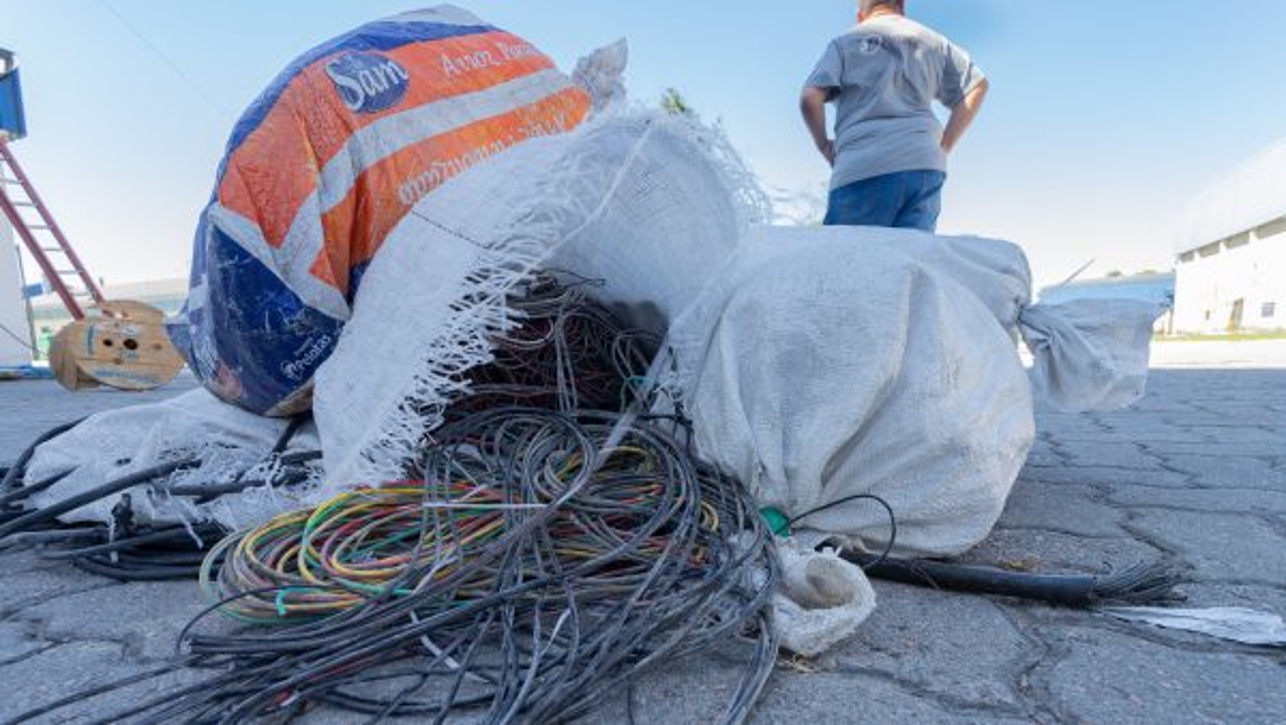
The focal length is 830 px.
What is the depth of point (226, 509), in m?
1.394
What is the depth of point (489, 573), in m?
1.163
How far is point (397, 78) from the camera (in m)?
1.613
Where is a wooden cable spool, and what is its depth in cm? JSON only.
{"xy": [116, 350], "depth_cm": 478.2}
